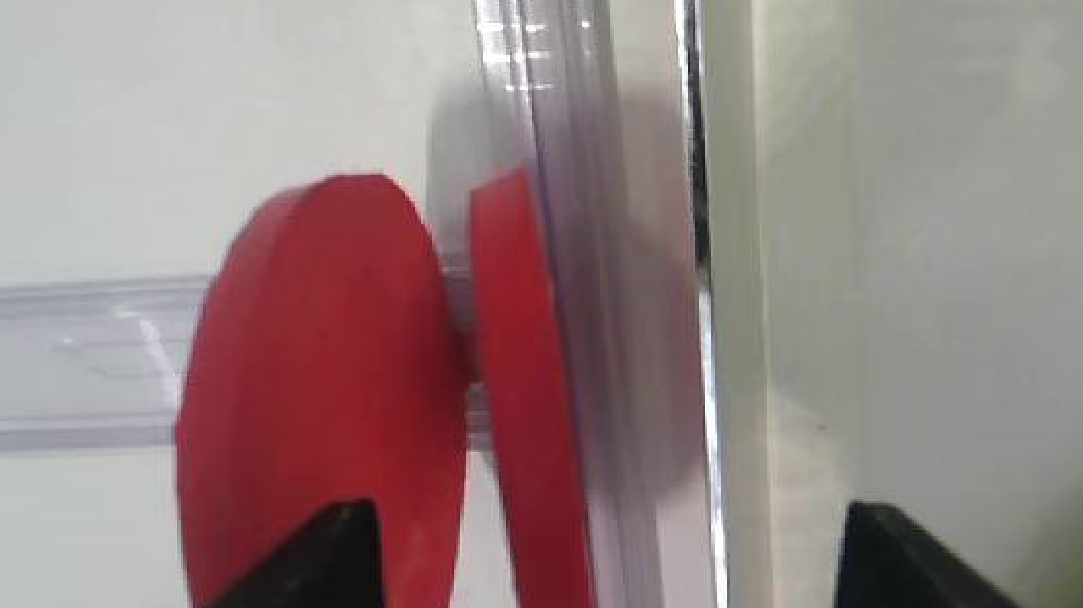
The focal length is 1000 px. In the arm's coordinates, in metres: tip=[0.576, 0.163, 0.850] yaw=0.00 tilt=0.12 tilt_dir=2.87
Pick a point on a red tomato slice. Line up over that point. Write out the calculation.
Red tomato slice: pixel (525, 374)
Spot straight below the gripper: (611, 541)
Offset right in the picture ≈ -0.009 m
Offset up in the picture ≈ 0.023 m
Picture right, in the arm's axes = (cos(yaw), sin(yaw)) = (cos(0.00), sin(0.00)) = (1.000, 0.000)
Picture up, in the arm's axes = (-sin(yaw), cos(yaw)) = (0.000, 1.000)
Move = offset right · picture right + offset up · picture up = -0.009 · (1.000, 0.000) + 0.023 · (0.000, 1.000) = (-0.009, 0.023) m
New position = tip + move = (0.576, 0.163) + (-0.009, 0.023) = (0.567, 0.186) m
Distance to move = √((-0.009)² + 0.023²) = 0.025 m
Lined up before moving (within 0.02 m)? 0.025 ≥ 0.02, so no
